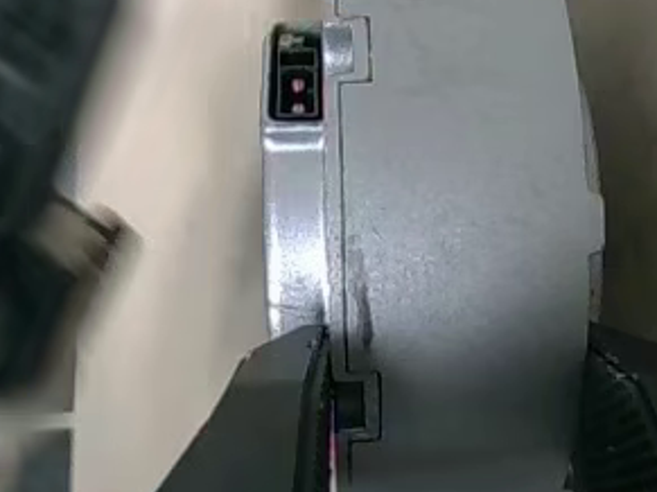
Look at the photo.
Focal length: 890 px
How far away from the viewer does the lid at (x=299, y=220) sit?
Approx. 0.097 m
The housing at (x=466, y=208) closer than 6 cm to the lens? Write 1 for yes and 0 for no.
0
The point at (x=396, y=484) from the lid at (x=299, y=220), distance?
Approx. 0.030 m
